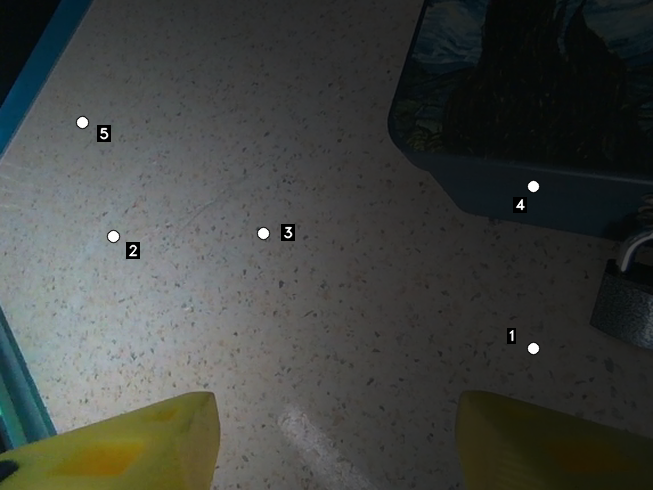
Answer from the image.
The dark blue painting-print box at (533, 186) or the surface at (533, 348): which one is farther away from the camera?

surface at (533, 348)

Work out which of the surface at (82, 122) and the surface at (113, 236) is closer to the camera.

surface at (113, 236)

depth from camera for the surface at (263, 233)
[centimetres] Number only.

26.1

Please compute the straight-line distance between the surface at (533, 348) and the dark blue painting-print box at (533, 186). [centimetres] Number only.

7.6

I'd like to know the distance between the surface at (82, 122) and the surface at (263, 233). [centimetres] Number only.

25.2

